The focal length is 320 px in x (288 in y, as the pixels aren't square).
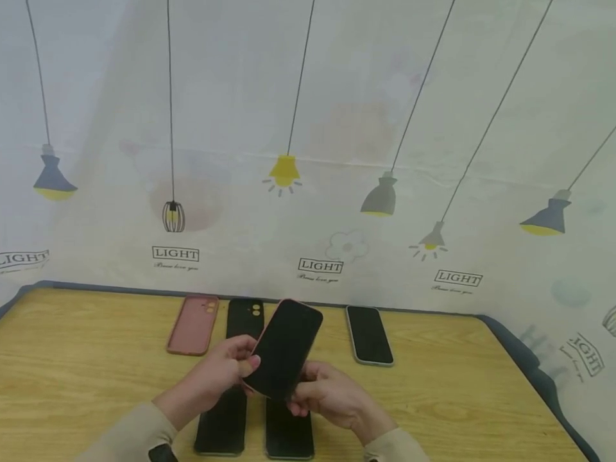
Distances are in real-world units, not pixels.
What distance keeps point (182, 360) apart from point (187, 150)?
0.401m

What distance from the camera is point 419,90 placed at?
1.699 ft

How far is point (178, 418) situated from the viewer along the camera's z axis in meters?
0.362

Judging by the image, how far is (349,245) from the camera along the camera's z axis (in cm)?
65.6

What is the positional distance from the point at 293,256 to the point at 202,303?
222 mm

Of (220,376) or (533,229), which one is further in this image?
(533,229)

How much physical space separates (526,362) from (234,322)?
0.577 meters

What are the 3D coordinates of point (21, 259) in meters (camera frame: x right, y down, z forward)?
(-0.526, 0.058, 0.532)

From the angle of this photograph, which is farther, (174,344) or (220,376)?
(174,344)

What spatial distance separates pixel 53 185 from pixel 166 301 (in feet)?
1.050

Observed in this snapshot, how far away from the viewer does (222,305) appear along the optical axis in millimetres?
663

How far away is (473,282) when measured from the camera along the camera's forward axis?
0.726 metres

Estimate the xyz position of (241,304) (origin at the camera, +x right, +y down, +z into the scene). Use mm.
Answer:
(-142, 174, 675)

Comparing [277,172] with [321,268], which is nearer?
[277,172]

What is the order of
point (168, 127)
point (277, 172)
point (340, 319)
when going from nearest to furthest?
point (168, 127)
point (277, 172)
point (340, 319)

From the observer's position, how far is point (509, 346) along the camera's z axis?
71.7 centimetres

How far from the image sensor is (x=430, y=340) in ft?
2.274

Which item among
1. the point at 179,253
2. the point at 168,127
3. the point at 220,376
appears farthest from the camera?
the point at 179,253

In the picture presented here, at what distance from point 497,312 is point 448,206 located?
1.015 feet

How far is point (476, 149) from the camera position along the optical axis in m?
0.572

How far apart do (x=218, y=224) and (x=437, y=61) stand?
0.453m

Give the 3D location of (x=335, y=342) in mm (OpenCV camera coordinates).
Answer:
(52, 243, 644)

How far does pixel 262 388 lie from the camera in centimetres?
71.0
